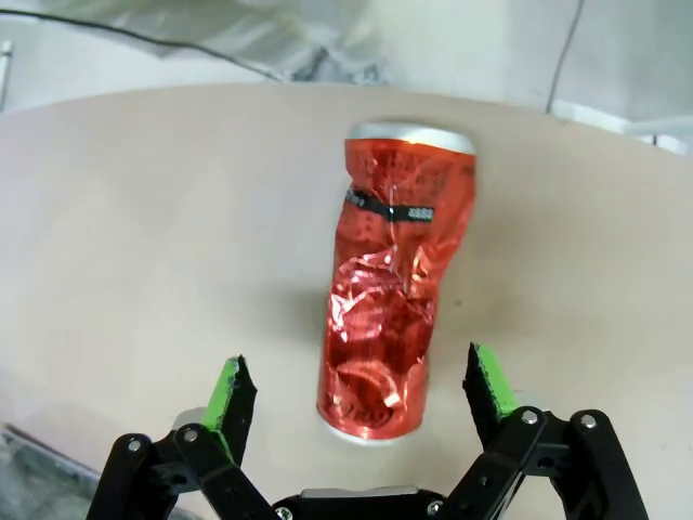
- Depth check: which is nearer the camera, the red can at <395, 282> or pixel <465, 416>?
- The red can at <395, 282>
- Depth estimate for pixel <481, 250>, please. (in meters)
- 0.177 m
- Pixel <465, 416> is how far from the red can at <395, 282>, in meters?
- 0.109 m
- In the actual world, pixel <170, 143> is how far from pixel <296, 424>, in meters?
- 0.173 m
